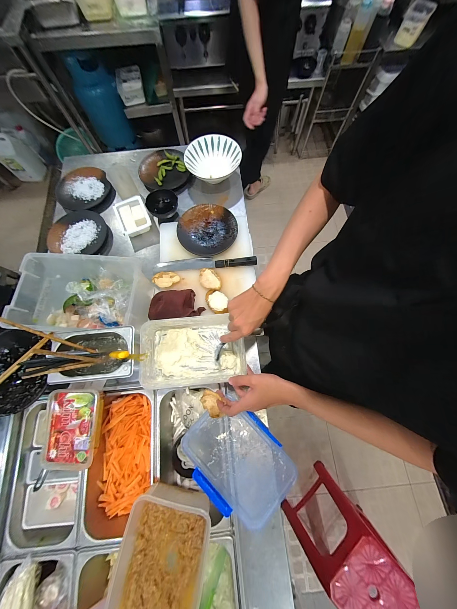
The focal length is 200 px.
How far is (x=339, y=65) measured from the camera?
1.26 meters

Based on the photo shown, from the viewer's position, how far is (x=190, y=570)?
0.43 m

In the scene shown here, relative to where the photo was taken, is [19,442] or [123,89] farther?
[123,89]

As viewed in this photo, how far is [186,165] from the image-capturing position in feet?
2.35

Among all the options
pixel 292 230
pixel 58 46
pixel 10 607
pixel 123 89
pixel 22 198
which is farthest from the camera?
pixel 22 198

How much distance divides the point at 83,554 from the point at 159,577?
184mm

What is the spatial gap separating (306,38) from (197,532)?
219.8 centimetres

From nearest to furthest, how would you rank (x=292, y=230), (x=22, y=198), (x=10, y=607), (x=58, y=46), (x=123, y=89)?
(x=292, y=230) < (x=10, y=607) < (x=58, y=46) < (x=123, y=89) < (x=22, y=198)

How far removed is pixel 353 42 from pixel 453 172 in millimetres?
1600

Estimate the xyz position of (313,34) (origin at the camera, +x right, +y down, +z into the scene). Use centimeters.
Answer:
(48.0, -152.4, 114.3)

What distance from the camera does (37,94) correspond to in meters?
1.18

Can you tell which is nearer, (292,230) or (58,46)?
(292,230)

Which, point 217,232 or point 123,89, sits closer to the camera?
point 217,232

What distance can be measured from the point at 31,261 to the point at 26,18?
1399 mm

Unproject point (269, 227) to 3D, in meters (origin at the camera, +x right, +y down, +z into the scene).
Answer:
(0.334, -0.625, 1.635)

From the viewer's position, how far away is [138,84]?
1.26 metres

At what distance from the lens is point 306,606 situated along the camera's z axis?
104.0 cm

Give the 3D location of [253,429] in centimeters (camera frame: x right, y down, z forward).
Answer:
(6.4, 31.3, 50.8)

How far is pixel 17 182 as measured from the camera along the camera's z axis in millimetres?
1716

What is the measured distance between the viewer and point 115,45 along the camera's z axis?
1069 millimetres

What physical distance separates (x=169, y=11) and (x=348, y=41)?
3.256ft

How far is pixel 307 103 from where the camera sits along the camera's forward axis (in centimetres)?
145.2

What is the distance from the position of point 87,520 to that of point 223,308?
62.2cm
